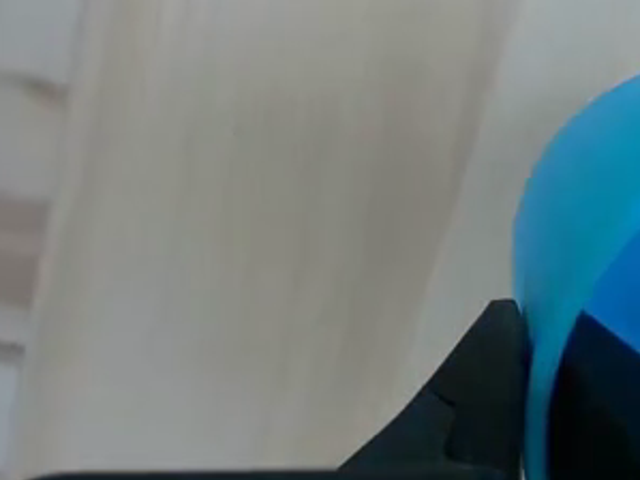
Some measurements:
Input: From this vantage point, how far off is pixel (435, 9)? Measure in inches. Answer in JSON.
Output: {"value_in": 7.2}
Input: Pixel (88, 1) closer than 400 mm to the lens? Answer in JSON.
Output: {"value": true}
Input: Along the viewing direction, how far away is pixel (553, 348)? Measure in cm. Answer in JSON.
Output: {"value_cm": 8.1}
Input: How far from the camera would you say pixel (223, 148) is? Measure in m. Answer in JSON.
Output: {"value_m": 0.197}
